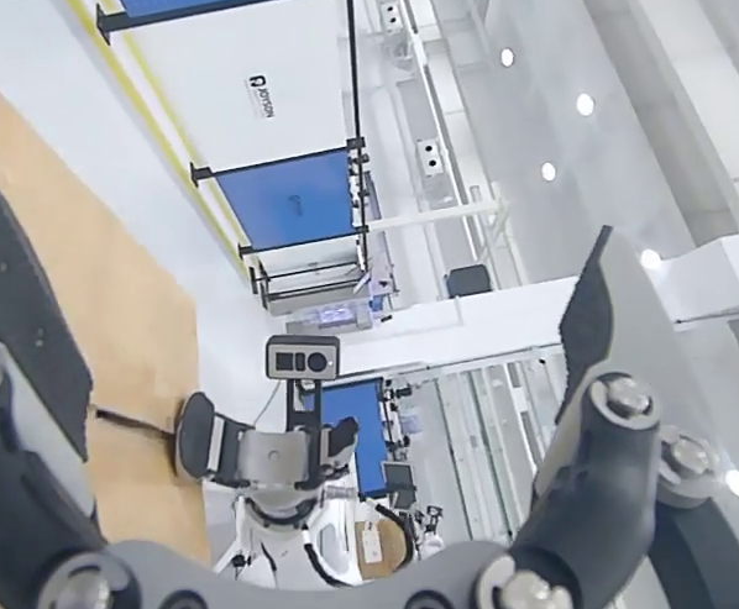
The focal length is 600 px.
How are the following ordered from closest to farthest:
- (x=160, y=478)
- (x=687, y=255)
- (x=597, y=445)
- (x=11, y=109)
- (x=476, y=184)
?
(x=597, y=445) < (x=11, y=109) < (x=160, y=478) < (x=687, y=255) < (x=476, y=184)

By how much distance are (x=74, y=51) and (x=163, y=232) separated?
106.0 centimetres

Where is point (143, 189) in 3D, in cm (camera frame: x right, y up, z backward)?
(-108.2, 54.5, -271.9)

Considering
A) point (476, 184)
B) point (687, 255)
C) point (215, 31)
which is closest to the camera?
point (215, 31)

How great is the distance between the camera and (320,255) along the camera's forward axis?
199.36 inches

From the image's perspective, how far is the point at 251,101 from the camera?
9.721ft

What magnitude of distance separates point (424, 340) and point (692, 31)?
500.7 centimetres

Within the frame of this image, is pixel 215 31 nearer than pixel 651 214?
Yes

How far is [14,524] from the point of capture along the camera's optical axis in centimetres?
7.0

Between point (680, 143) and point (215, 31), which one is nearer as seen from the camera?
point (215, 31)

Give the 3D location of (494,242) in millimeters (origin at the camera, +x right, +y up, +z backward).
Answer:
(1725, 863, -8312)

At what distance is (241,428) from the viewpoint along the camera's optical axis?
1.572ft

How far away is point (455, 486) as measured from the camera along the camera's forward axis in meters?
8.70

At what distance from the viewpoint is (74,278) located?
0.29 meters

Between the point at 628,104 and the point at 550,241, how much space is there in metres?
2.13

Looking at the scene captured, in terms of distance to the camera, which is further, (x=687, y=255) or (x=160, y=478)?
(x=687, y=255)

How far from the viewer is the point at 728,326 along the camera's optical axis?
773.0cm

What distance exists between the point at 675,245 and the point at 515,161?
2345 millimetres

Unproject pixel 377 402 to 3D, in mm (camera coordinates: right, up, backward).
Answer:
(89, -1098, -7083)

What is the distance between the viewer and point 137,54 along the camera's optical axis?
253.6 cm

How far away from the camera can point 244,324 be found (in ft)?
15.13

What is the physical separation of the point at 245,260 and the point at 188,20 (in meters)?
2.62

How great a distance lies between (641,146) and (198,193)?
643.6 centimetres
